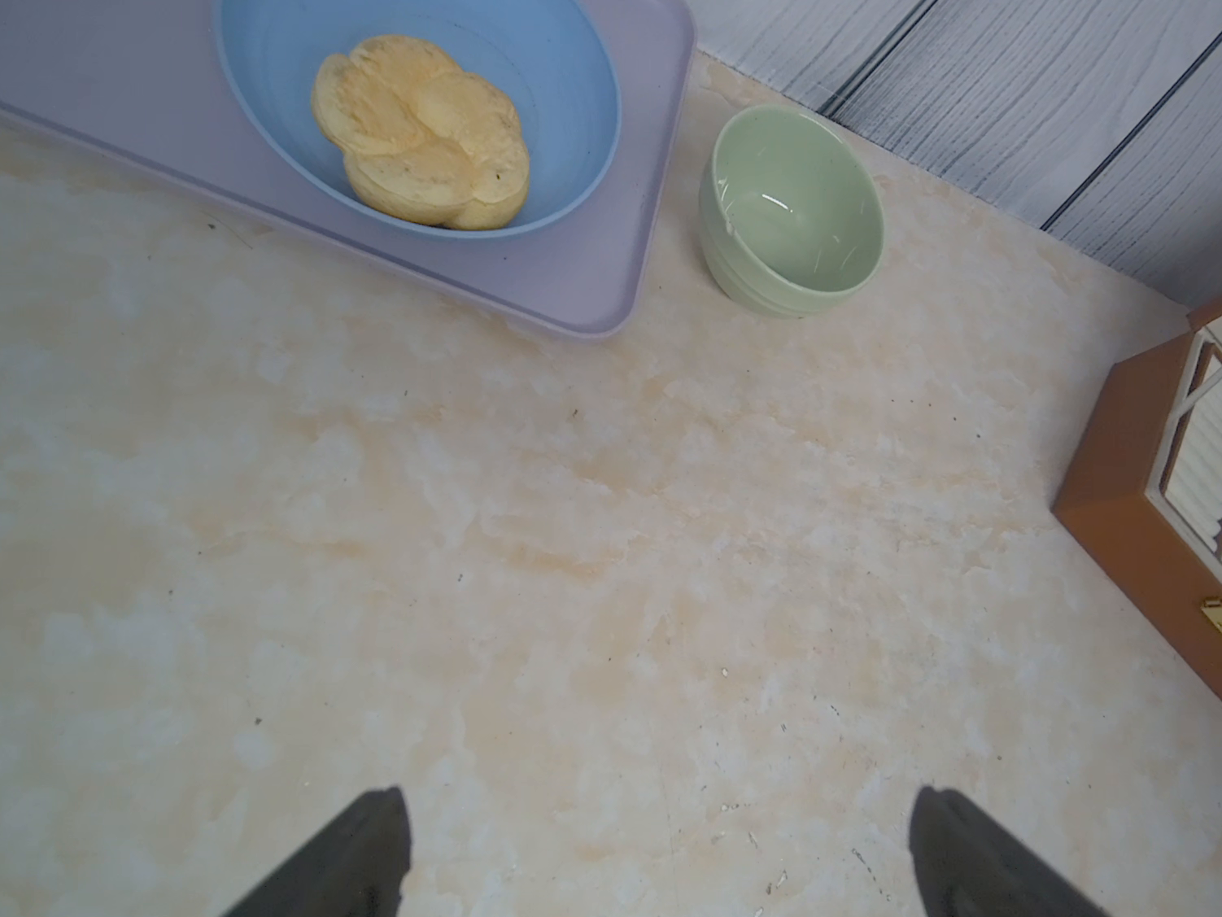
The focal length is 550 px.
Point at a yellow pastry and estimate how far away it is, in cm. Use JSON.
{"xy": [421, 123], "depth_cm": 26.7}
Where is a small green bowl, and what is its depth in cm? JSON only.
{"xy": [790, 200], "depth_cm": 34.6}
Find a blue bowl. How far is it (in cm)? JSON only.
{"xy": [513, 28], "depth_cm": 32.4}
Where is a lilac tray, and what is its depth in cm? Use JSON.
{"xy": [90, 58], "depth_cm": 25.3}
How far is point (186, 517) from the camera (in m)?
0.233
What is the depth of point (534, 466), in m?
0.287
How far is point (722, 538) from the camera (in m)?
0.314
